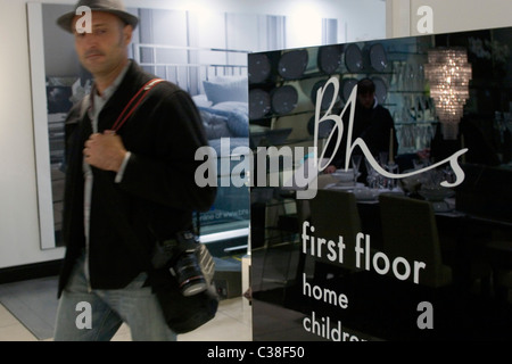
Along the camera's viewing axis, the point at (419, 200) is 2635 millimetres out.
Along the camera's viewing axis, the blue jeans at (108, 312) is 3046 millimetres out.
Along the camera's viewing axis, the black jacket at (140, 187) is 2792 millimetres out.
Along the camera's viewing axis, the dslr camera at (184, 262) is 2883 millimetres out.
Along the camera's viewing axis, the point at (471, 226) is 2543 millimetres out.
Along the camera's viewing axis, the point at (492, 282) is 2522 millimetres out.
